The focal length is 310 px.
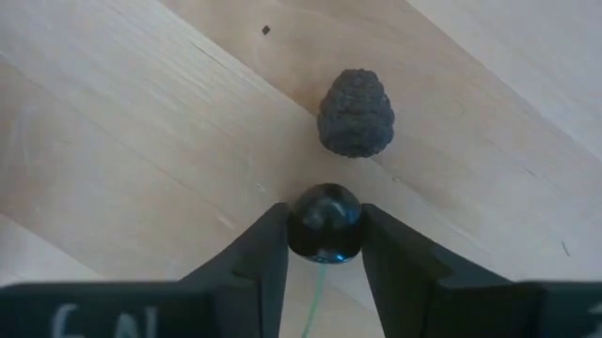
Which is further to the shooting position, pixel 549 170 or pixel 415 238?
pixel 549 170

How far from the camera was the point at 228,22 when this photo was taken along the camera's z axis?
9.5cm

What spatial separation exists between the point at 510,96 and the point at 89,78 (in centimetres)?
13.7

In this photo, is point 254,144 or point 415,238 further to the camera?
point 254,144

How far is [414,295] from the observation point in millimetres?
63

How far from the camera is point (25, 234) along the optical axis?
0.106 m

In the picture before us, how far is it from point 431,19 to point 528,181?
6.5 cm

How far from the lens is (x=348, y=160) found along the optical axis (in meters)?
0.103

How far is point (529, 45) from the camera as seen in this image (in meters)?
0.098

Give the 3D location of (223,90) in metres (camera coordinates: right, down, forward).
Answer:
(-0.024, -0.025, 0.098)

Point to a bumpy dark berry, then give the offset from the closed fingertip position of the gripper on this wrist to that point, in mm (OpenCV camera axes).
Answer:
(356, 112), offset (5, -35, -23)

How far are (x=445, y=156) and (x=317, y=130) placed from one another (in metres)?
0.044

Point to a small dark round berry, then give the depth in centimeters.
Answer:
[325,222], 9.4 centimeters

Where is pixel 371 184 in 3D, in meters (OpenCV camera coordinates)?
(0.024, 0.005, 0.105)

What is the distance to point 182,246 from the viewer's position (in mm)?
107

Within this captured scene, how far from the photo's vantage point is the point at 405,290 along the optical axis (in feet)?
0.218

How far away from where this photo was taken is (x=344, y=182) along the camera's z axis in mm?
104

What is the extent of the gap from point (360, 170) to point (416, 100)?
2.9 centimetres
